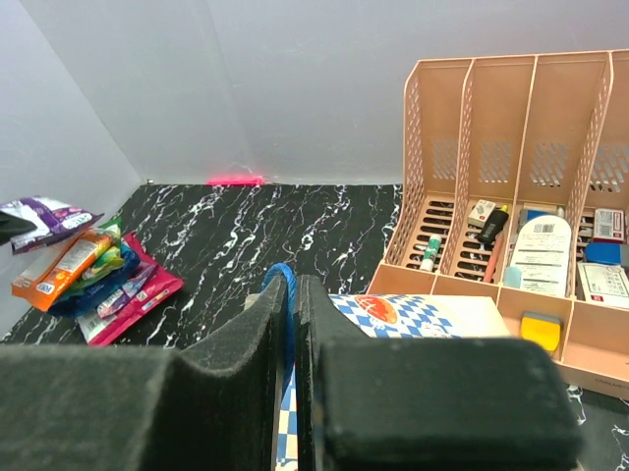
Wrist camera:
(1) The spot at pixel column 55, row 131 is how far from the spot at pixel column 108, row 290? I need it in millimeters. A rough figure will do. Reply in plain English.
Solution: Measured in 3D, the distance from the spot at pixel column 108, row 290 to the spot at pixel column 55, row 131 is 449 millimetres.
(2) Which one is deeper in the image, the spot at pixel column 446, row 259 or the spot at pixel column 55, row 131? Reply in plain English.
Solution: Of the spot at pixel column 55, row 131 and the spot at pixel column 446, row 259, the more distant from the viewpoint is the spot at pixel column 55, row 131.
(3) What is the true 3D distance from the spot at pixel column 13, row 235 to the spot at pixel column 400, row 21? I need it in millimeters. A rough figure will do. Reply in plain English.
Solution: The real-world distance between the spot at pixel column 13, row 235 and the spot at pixel column 400, row 21 is approximately 674 millimetres.
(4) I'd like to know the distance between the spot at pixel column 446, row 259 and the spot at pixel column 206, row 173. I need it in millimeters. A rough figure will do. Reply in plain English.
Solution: Measured point to point, the spot at pixel column 446, row 259 and the spot at pixel column 206, row 173 are 669 millimetres apart.
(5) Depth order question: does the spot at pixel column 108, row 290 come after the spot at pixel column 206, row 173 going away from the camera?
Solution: nope
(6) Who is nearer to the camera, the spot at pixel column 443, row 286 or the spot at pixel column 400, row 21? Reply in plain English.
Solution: Of the spot at pixel column 400, row 21 and the spot at pixel column 443, row 286, the one nearer the lens is the spot at pixel column 443, row 286.
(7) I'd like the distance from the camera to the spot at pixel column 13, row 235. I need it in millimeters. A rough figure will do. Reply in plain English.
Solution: Seen from the camera, the spot at pixel column 13, row 235 lies at a depth of 542 millimetres.
